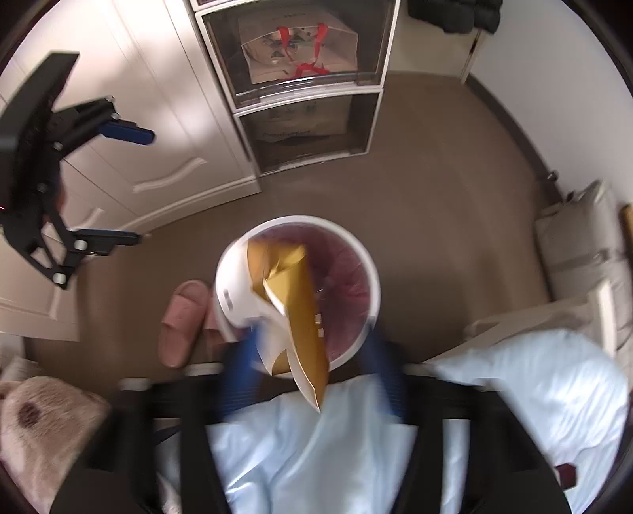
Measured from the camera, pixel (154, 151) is 44.3 cm away.
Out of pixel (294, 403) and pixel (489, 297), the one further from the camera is pixel (489, 297).
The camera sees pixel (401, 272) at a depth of 67.4 cm.
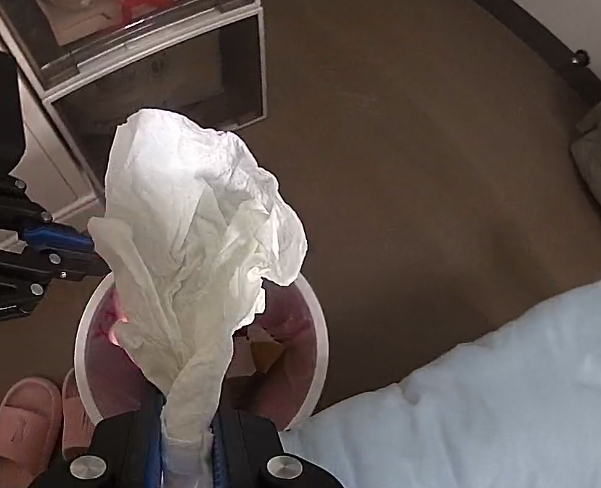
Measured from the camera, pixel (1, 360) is 62.8 cm away.
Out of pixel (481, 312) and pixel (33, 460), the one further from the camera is pixel (481, 312).
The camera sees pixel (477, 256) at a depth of 83.4 cm.
